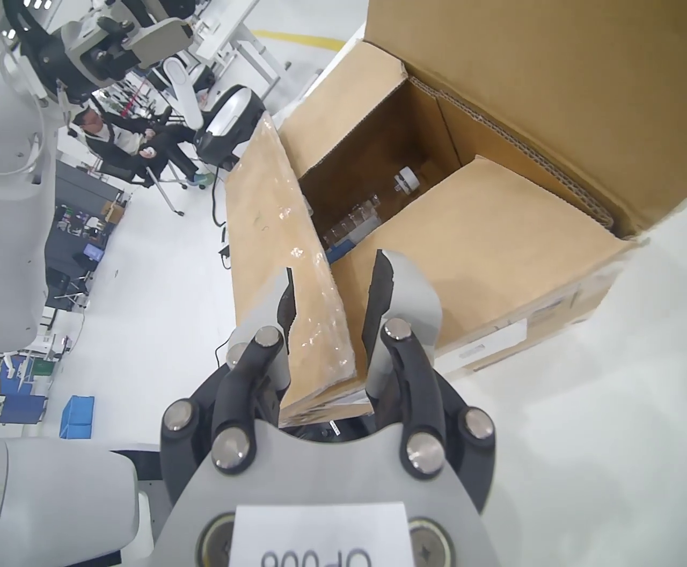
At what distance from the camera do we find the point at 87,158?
11.821ft

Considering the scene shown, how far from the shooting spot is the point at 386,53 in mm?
212

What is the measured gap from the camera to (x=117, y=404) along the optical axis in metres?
2.07

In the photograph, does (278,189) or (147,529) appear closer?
(278,189)

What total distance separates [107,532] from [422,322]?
1.766ft

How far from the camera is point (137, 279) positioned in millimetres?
2738

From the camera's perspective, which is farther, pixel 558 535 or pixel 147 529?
pixel 147 529

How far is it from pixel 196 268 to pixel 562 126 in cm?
228.9

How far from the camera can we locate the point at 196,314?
6.045ft

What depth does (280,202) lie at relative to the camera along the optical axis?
21.4cm

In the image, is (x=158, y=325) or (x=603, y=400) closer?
(x=603, y=400)

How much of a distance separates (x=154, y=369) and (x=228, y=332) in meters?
0.86

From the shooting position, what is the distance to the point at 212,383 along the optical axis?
77mm

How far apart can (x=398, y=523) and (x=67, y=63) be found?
1.185 feet

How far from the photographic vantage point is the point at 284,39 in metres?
2.57

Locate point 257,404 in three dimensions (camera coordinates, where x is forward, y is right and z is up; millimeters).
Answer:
(70, -20, -34)

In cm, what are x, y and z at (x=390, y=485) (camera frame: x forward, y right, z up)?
(5.2, 1.3, -4.3)
